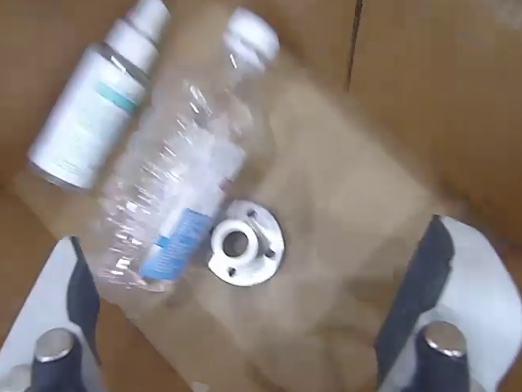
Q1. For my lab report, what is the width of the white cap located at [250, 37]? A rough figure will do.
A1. 2 cm.

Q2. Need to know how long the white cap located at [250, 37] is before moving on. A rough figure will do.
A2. 3 cm.

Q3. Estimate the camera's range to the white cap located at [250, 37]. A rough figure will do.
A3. 18 cm.

